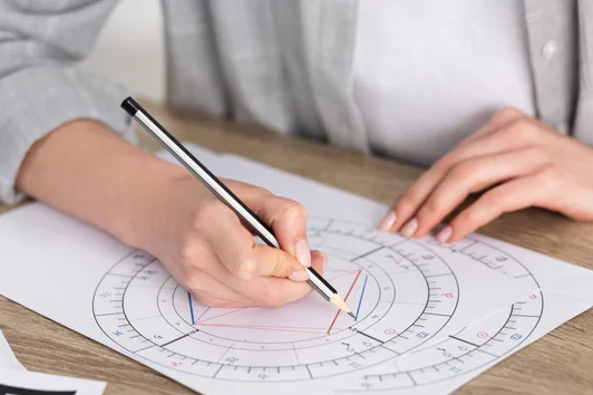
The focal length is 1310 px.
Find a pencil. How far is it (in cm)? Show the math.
Position in the image: (225, 195)
Endpoints: (125, 99), (355, 318)
Size in pixels = √((355 - 125)² + (318 - 99)²) = 318 px
True size ≈ 16.0 cm
Distance from the camera = focal length · true size / size in pixels = 1310 · 16.0 / 318 = 65.9 cm
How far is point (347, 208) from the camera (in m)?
0.803
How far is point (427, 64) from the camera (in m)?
0.881
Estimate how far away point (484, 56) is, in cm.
86.3
